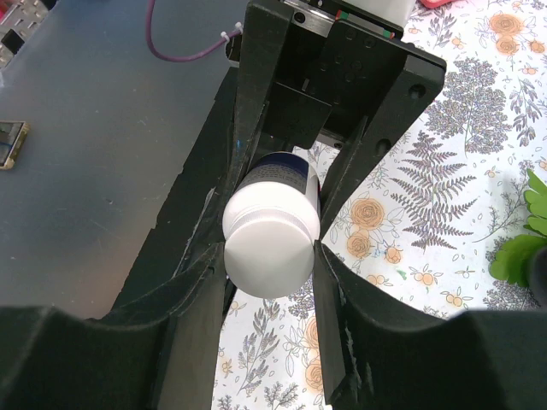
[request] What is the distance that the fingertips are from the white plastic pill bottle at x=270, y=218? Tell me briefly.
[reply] 2.0 cm.
